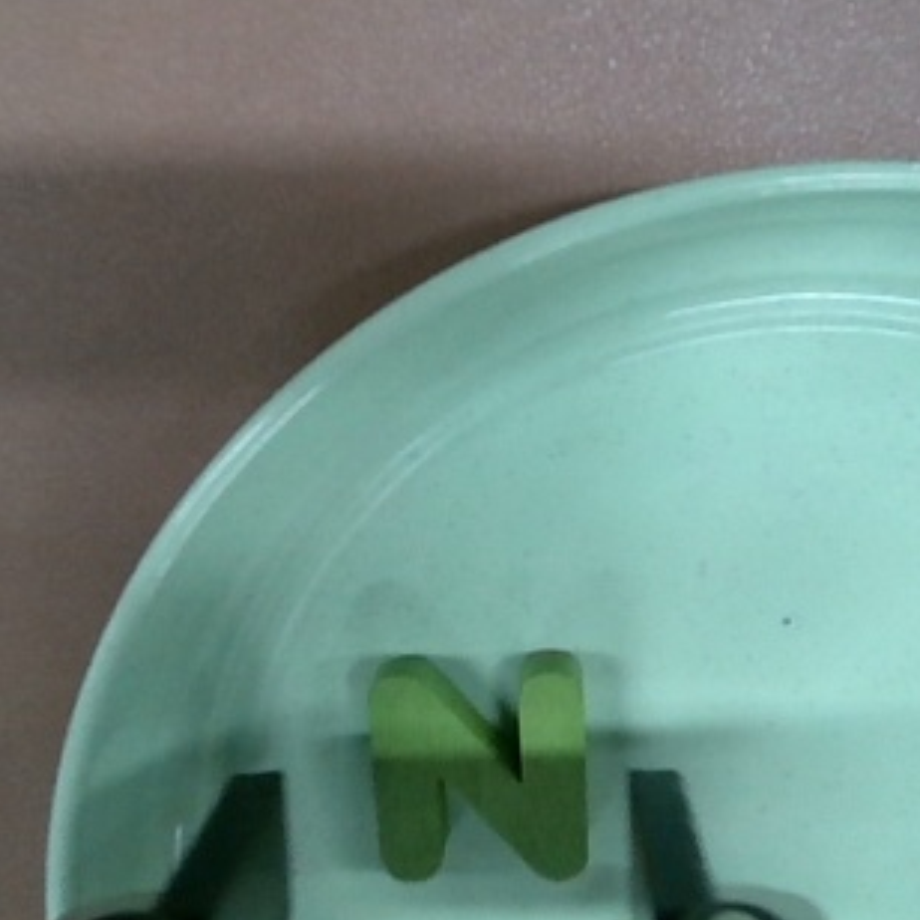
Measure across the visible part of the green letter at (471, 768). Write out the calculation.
Real size ~ 2.9 cm
Endpoints: (375, 771), (584, 765)
Apparent size = sqrt((584 - 375)**2 + (771 - 765)**2) = 209 px
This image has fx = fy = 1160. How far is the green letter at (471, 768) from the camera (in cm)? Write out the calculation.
Distance = focal length * real size / apparent size = 1160 * 2.9 / 209 = 16.1 cm
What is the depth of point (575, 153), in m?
0.151
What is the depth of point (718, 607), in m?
0.160
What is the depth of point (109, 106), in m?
0.150
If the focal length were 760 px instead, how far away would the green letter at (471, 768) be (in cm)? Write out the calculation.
Distance = focal length * real size / apparent size = 760 * 2.9 / 209 = 10.5 cm
